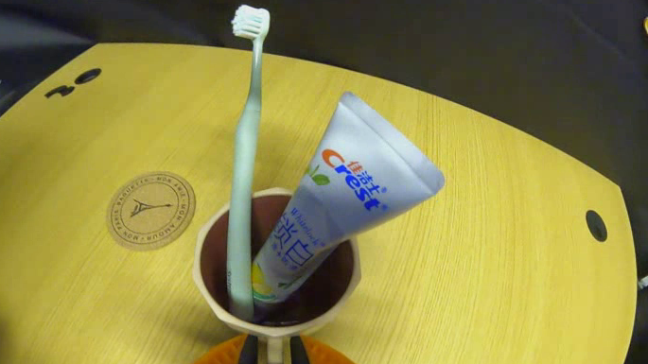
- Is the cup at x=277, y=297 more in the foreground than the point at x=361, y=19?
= Yes.
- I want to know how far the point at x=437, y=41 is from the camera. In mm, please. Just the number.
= 327
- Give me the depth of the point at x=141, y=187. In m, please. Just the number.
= 0.262
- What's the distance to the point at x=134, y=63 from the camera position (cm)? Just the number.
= 42.3
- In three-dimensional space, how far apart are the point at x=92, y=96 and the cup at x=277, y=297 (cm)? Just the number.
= 45.6
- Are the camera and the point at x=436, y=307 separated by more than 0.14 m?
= Yes.
